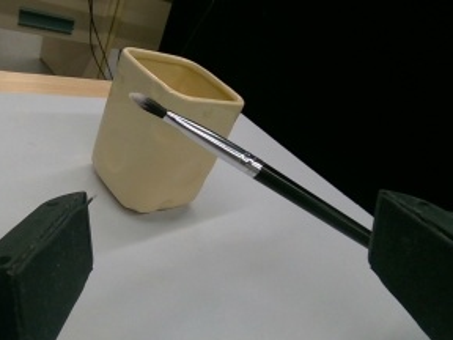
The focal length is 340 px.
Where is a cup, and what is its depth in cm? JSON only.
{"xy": [164, 142], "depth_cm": 23.7}
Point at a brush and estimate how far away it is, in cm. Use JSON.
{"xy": [230, 155], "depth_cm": 12.5}
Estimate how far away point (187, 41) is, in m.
1.330
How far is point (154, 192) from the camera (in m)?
0.267
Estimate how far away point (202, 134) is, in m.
0.122
